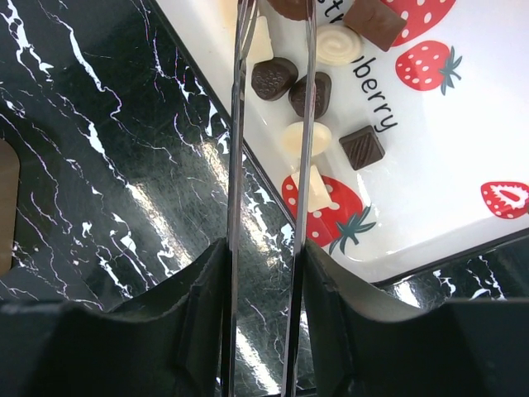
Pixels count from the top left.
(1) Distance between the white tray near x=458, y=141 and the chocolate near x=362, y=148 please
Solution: around 7.2 centimeters
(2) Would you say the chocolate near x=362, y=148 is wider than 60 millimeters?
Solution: nope
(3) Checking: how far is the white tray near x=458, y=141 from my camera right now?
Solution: around 23.7 centimeters
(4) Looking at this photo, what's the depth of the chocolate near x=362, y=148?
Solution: around 23.8 centimeters
